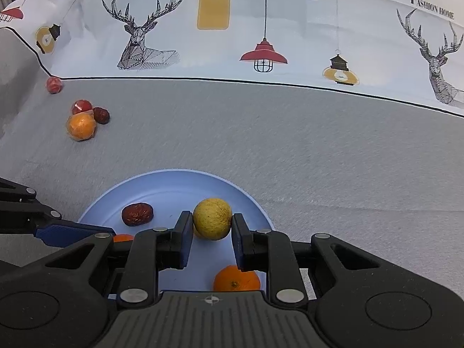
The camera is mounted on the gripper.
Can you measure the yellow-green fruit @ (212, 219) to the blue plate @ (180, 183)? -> around 5.2 inches
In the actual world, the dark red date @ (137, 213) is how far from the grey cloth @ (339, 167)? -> around 9.1 inches
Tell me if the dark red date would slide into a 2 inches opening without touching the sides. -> yes
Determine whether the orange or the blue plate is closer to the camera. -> the orange
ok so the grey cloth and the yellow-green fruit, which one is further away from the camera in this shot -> the grey cloth
